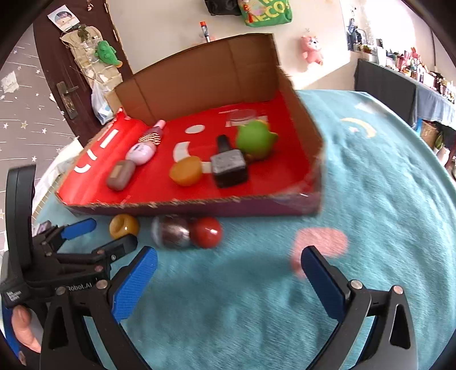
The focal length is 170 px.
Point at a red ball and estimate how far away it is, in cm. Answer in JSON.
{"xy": [206, 231], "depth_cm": 12.7}
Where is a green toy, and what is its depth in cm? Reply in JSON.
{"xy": [255, 140], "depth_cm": 17.2}
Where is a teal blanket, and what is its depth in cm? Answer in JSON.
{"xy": [236, 305], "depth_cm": 10.5}
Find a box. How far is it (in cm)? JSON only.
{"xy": [195, 86], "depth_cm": 28.7}
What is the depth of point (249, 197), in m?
0.106
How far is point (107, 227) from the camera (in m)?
0.185
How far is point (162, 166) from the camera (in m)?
0.229
